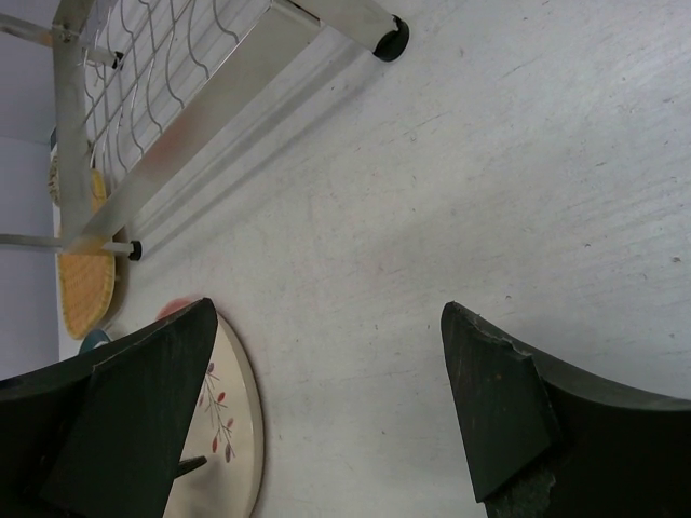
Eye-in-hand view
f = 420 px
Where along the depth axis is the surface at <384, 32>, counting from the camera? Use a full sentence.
The camera is separated from the surface at <384, 32> by 23.2cm.
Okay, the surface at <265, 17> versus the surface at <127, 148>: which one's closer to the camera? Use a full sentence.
Weighing the surface at <265, 17> against the surface at <127, 148> for camera distance, the nearer is the surface at <265, 17>.
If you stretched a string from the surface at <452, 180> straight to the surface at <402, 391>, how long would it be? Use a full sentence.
The distance from the surface at <452, 180> to the surface at <402, 391> is 11.4cm.
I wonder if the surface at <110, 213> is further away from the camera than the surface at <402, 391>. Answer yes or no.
yes
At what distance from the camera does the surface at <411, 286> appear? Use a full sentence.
The z-distance from the camera to the surface at <411, 286> is 22.7cm.
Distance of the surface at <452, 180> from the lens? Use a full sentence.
In camera coordinates, the surface at <452, 180> has a depth of 21.2cm.
